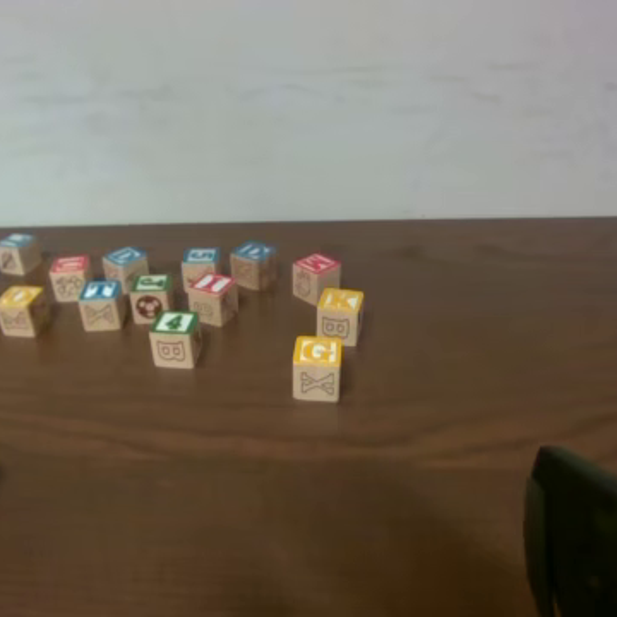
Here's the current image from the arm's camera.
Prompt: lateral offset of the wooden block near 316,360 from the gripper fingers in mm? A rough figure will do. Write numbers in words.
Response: Fifty-one millimetres right.

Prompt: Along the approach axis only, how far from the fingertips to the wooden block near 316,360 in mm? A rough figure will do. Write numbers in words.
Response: Two hundred thirty-three millimetres.

